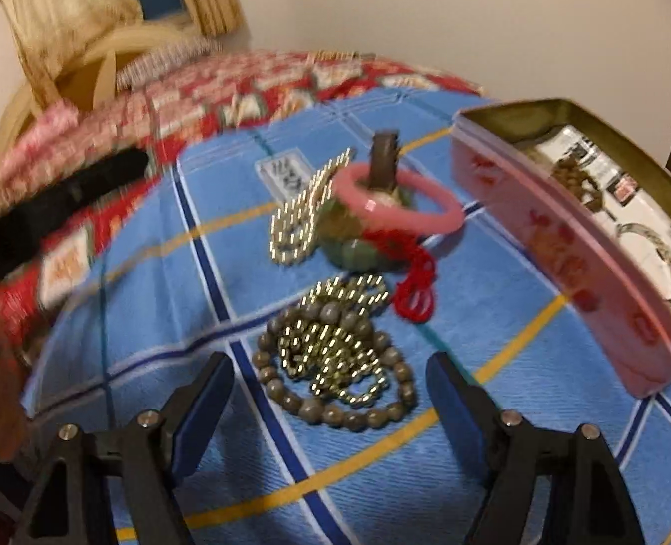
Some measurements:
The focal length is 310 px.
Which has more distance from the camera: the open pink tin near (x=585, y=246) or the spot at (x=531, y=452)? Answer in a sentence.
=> I'd go with the open pink tin near (x=585, y=246).
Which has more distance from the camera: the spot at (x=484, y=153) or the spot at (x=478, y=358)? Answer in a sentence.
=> I'd go with the spot at (x=484, y=153).
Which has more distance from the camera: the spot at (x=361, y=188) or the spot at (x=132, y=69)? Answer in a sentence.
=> I'd go with the spot at (x=132, y=69).
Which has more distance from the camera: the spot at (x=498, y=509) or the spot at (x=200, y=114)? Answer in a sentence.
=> I'd go with the spot at (x=200, y=114).
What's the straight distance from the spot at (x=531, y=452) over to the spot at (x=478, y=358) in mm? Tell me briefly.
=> About 59 millimetres.
